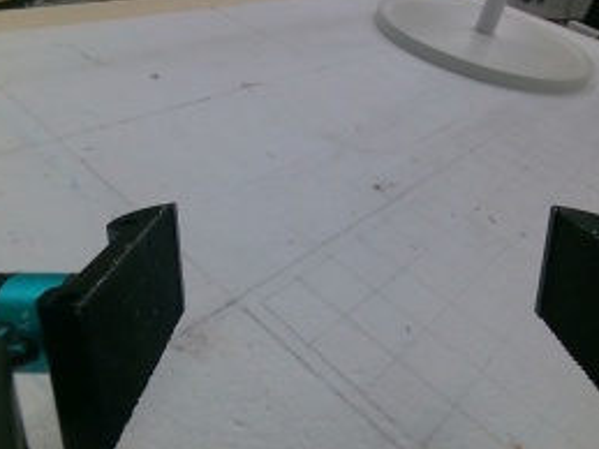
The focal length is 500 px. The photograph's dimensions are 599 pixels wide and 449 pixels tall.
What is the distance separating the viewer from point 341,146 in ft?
0.92

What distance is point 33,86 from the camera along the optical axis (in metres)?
0.27

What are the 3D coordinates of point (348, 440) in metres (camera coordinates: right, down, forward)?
(0.014, 0.062, 0.144)

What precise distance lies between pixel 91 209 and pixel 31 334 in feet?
0.45

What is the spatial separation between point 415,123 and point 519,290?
0.481ft

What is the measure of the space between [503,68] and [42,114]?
0.34 metres

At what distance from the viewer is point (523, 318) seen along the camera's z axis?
0.20 m

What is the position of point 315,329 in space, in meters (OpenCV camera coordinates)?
(0.006, 0.036, 0.174)

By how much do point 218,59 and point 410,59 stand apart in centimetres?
16.6

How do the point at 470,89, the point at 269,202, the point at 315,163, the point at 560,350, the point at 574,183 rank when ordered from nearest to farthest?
the point at 560,350
the point at 269,202
the point at 315,163
the point at 574,183
the point at 470,89

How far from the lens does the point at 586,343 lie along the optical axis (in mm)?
86

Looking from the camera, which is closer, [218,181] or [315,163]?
[218,181]

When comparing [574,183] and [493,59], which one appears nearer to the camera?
[574,183]

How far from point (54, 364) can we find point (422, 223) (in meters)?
0.19

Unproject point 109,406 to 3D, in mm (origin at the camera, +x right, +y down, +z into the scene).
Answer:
(-27, 25, 71)

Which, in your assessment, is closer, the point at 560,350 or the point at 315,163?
the point at 560,350

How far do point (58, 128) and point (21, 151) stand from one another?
0.083ft

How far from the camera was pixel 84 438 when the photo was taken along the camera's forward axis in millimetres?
70

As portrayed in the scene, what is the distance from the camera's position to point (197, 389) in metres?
0.15

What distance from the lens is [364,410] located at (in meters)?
0.15

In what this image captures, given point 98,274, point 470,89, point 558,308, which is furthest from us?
point 470,89

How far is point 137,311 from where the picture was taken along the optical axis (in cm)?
8.1

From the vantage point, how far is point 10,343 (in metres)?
0.07
